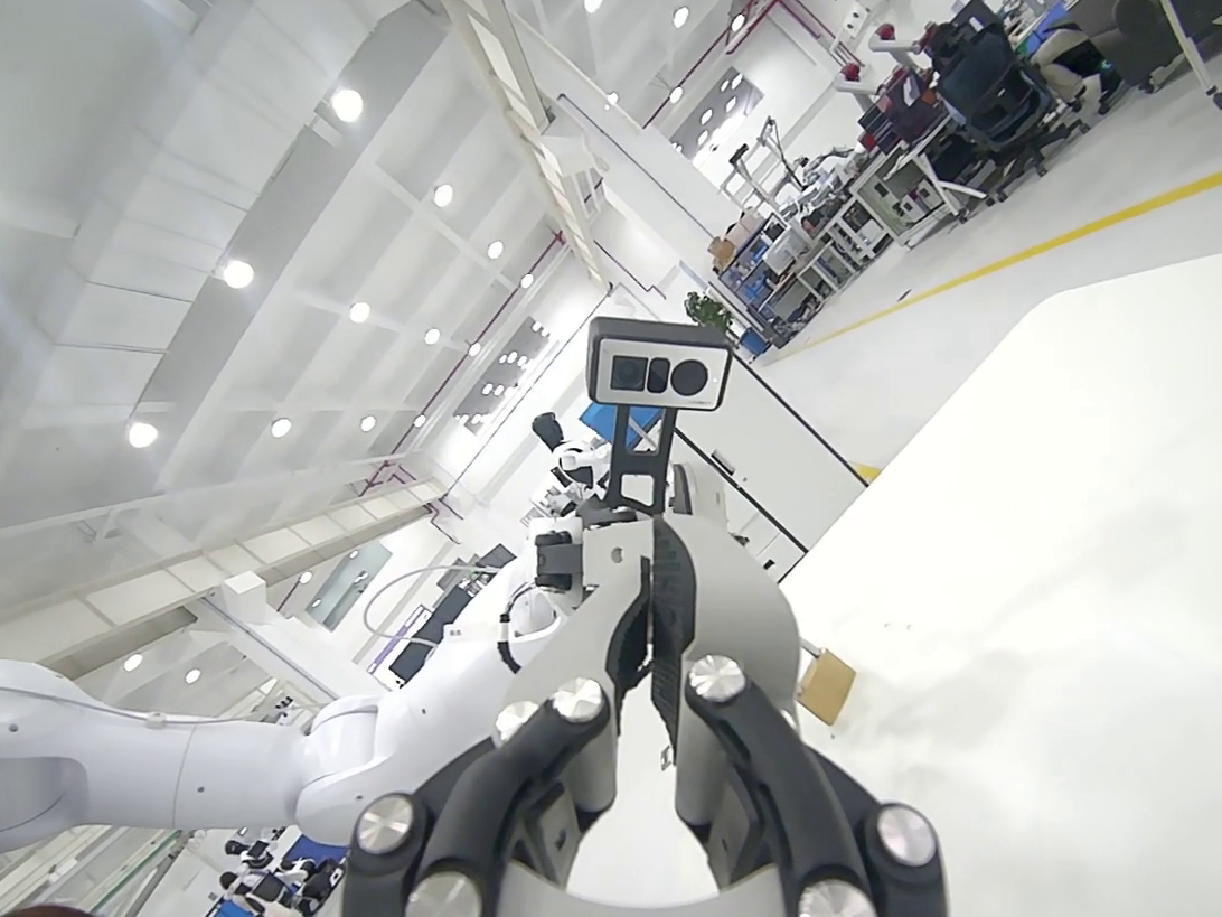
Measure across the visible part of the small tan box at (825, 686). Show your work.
Real size ≈ 4.6 cm
Edges: (813, 713), (839, 659)
Apparent size = √((839 - 813)² + (713 - 659)²) = 60 px
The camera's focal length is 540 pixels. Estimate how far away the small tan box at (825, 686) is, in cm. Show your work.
Distance = focal length × real size / apparent size = 540 × 4.6 / 60 = 41.4 cm
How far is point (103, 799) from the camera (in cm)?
39.0
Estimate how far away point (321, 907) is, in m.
4.595
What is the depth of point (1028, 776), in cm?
23.5
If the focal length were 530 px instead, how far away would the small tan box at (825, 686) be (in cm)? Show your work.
Distance = focal length × real size / apparent size = 530 × 4.6 / 60 = 40.6 cm
